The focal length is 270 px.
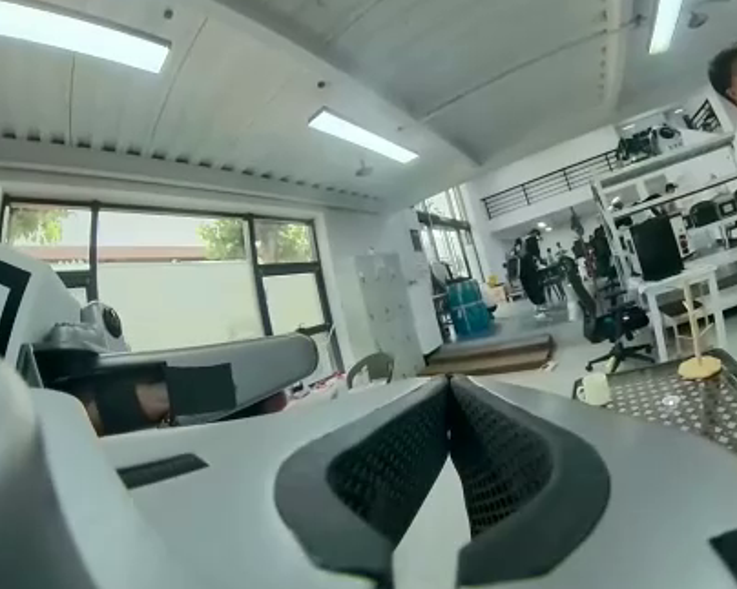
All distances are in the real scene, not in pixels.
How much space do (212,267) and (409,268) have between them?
115.18 inches

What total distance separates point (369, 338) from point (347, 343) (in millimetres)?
416

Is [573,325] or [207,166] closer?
[207,166]

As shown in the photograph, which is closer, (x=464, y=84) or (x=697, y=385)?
(x=697, y=385)

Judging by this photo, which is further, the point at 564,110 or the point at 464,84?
the point at 564,110

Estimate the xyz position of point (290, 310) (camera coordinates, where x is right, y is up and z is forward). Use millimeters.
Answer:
(-920, -202, 3409)

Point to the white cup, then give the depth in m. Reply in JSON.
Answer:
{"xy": [595, 387], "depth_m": 0.693}

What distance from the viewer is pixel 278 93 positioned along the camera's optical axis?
1.74 m

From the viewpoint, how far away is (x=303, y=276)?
3.60 meters

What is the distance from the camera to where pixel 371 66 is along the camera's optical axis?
5.140 ft

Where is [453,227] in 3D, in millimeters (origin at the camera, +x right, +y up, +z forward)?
(1749, 1412, 5466)

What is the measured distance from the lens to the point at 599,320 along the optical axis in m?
1.75

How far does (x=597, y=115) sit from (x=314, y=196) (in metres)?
3.67

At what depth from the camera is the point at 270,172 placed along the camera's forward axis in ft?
9.46

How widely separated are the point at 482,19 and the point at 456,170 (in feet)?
7.55

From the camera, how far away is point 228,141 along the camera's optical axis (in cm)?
219.4

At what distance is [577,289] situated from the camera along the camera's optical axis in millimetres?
1868

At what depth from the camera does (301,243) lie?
3.65 m
